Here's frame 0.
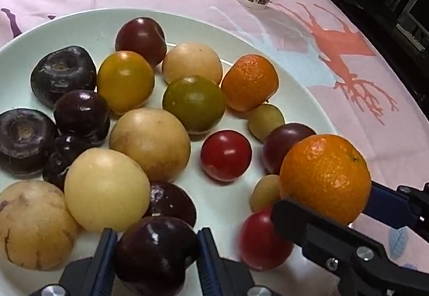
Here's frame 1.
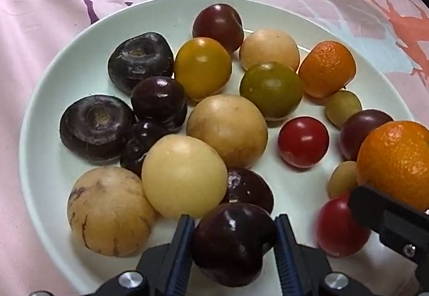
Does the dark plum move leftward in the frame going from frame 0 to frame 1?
no
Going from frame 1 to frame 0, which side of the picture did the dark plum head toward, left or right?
left
